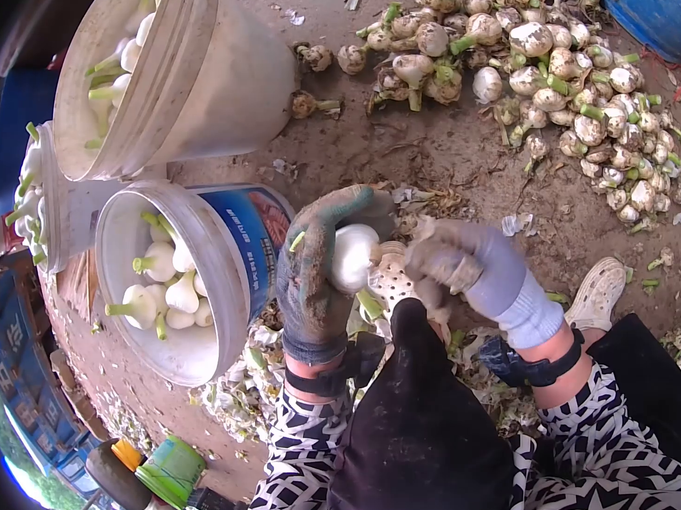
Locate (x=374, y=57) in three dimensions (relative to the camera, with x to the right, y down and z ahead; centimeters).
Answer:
(4.6, -34.9, 41.9)

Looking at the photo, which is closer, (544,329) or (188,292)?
(544,329)

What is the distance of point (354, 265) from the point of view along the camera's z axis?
0.678 feet

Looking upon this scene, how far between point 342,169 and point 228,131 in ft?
0.717

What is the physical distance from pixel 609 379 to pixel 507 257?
0.198m

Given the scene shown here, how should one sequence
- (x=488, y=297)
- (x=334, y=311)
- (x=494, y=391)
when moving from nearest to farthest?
1. (x=488, y=297)
2. (x=334, y=311)
3. (x=494, y=391)

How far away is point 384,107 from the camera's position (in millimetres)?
446

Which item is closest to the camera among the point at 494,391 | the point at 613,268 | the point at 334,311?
the point at 334,311

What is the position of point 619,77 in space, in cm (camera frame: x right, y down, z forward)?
(46.9, -32.0, 24.1)

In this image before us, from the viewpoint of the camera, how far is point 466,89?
0.399 meters

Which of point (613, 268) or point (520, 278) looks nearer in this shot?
point (520, 278)

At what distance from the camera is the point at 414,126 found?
450 mm

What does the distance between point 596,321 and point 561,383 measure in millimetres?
331

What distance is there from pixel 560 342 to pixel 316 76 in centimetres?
55.7

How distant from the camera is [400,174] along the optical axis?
0.484m

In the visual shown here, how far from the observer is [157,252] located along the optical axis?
38.7 centimetres

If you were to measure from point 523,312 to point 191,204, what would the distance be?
34.2 centimetres

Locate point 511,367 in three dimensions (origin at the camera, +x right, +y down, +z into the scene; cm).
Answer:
(17.3, 12.1, 24.4)

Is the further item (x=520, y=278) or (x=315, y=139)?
(x=315, y=139)

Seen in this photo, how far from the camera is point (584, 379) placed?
0.181 m

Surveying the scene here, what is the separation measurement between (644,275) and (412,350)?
2.156ft

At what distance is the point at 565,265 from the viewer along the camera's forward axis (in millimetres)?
454

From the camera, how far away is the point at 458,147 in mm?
445
